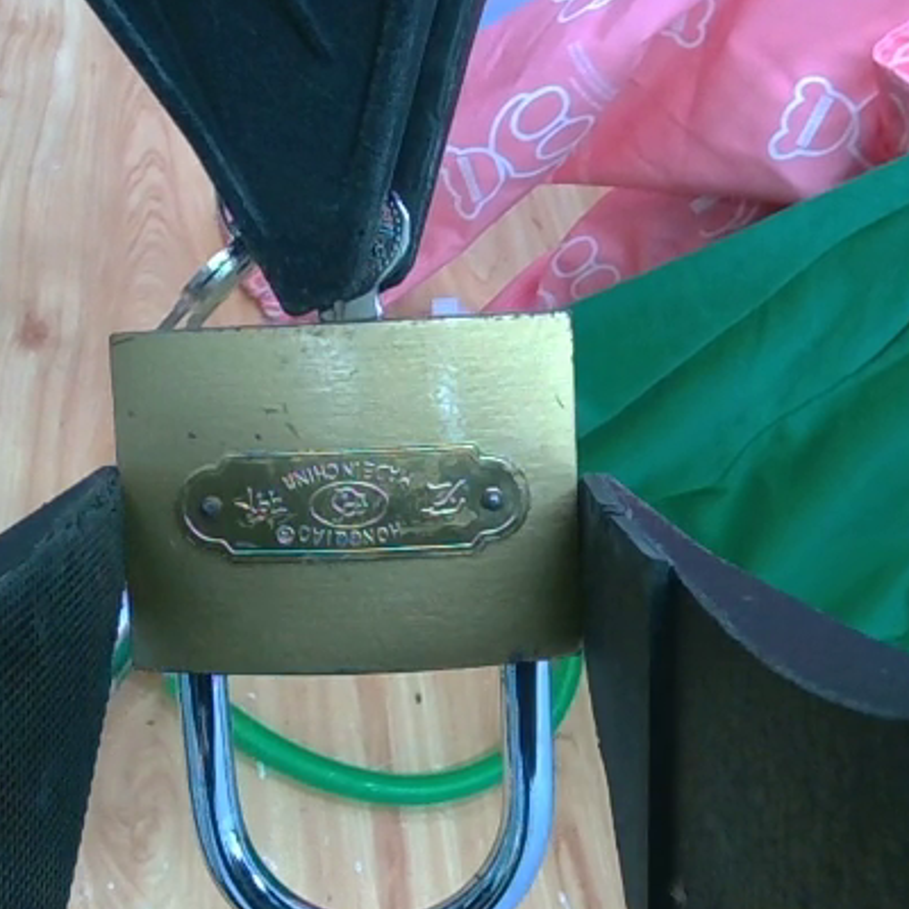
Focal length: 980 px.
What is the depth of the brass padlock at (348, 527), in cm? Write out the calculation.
True size ≈ 4.9 cm
Endpoints: (340, 322), (355, 672)
Size in pixels = √((355 - 340)² + (672 - 322)²) = 350 px
Depth = focal length · true size / size in pixels = 980 · 4.9 / 350 = 13.7 cm
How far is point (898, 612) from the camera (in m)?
0.510
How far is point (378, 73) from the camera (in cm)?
12.3
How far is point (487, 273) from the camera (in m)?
0.601
